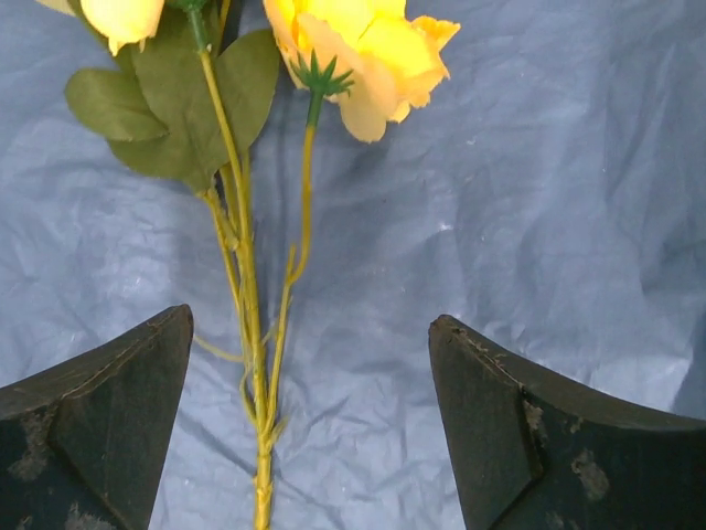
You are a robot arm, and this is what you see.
Could you estimate how far point (23, 391) is from the camera, in centimeters? Format: JSON
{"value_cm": 7.7}

Between point (23, 391) and point (160, 63), how far is it, in centimeters? Format: JSON
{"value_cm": 10.5}

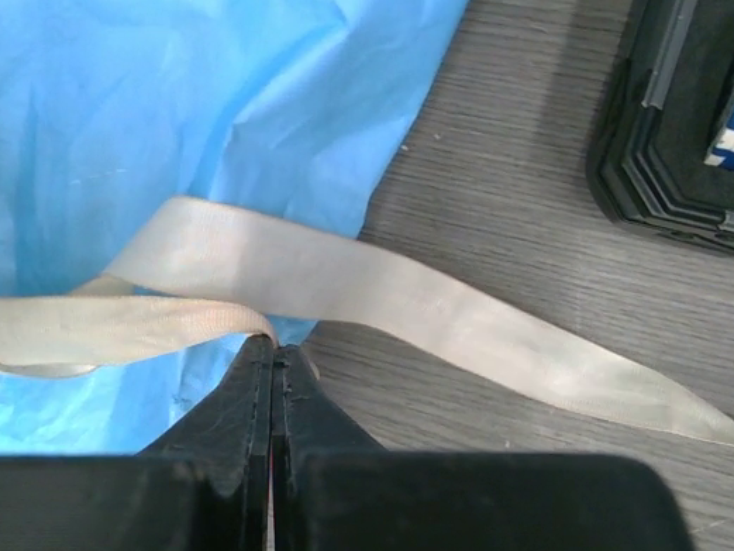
Could you estimate how far point (481, 319) is from the camera, in centimeters? Format: JSON
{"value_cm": 21.4}

Between point (206, 4) and point (681, 362), how far is it, in centimeters? Format: JSON
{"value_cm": 19.3}

